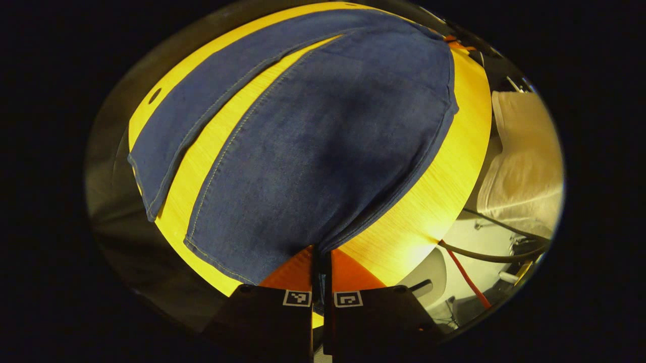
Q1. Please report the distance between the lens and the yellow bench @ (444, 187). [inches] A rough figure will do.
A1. 4

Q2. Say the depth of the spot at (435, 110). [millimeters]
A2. 110

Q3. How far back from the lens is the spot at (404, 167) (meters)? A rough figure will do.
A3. 0.11

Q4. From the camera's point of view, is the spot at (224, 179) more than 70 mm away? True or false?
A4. true

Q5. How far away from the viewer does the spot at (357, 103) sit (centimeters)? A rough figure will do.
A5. 11

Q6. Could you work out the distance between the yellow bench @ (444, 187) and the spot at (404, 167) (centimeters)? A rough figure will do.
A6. 5

